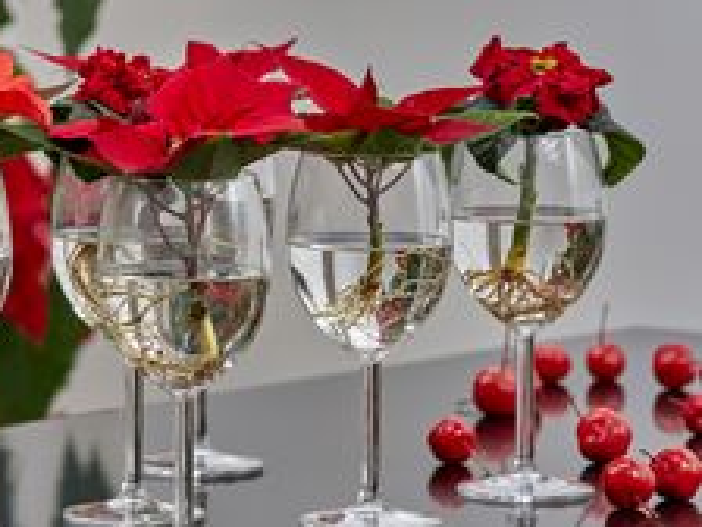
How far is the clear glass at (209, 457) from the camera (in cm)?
229.4
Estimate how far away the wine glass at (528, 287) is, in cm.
217.8
